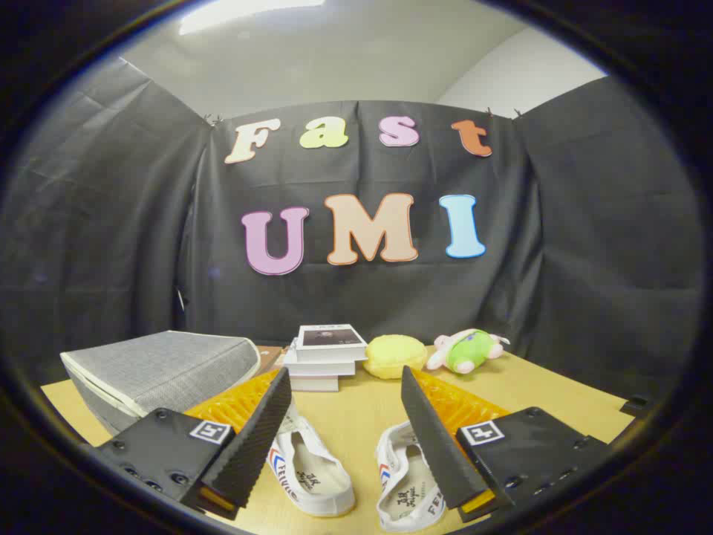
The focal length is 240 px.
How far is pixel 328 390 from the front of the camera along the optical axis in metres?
0.48

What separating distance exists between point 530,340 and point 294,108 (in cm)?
184.7

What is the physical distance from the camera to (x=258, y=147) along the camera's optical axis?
102.9 cm

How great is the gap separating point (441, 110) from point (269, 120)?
3.118 feet

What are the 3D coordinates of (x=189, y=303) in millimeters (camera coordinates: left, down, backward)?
(796, 187, -948)

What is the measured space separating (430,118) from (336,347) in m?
1.30

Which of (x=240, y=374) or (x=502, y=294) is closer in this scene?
(x=240, y=374)

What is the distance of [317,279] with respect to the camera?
3.236 feet

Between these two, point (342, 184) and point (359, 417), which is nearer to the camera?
point (359, 417)

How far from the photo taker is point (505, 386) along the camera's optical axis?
1.391 feet

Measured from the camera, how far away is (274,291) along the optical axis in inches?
38.79

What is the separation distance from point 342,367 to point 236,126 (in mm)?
1464

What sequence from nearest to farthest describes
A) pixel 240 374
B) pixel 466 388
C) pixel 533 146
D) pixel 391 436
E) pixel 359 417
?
pixel 391 436 → pixel 240 374 → pixel 359 417 → pixel 466 388 → pixel 533 146

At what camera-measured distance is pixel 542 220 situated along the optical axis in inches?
35.48

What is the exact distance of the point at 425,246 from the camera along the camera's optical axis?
977 millimetres

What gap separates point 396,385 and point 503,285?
741 mm

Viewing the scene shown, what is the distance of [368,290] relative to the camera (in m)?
0.98

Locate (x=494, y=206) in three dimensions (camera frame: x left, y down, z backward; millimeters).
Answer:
(-638, -333, -971)

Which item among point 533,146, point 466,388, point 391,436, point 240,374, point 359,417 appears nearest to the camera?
point 391,436

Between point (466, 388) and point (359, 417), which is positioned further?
point (466, 388)

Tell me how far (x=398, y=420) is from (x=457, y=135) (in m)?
1.35

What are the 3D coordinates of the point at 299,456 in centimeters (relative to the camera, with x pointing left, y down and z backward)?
(8.4, 31.5, -24.2)

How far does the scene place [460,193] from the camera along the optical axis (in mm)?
983
